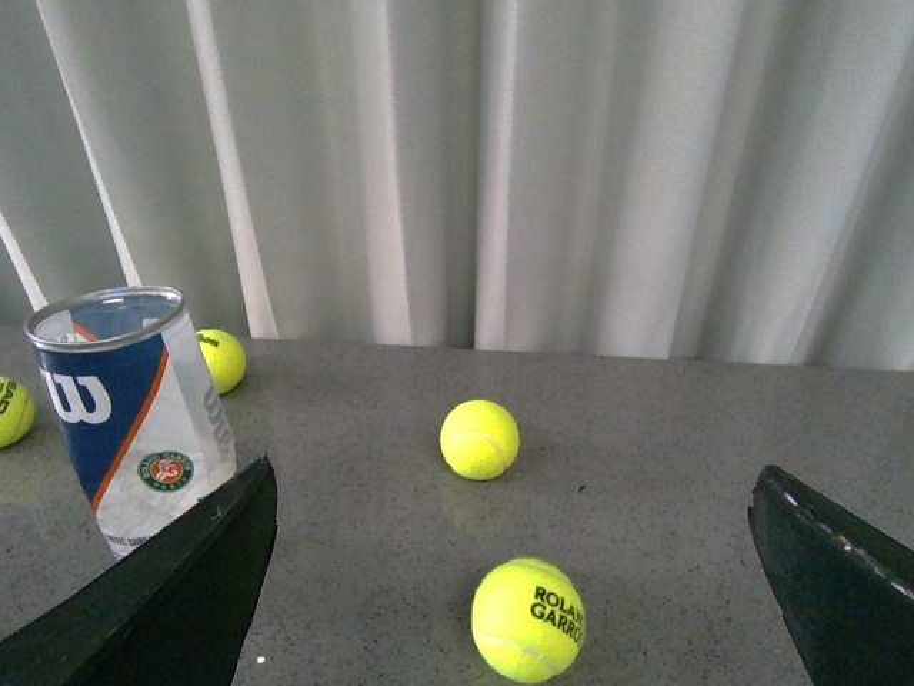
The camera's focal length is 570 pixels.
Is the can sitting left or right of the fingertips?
Left

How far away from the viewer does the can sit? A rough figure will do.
12 in

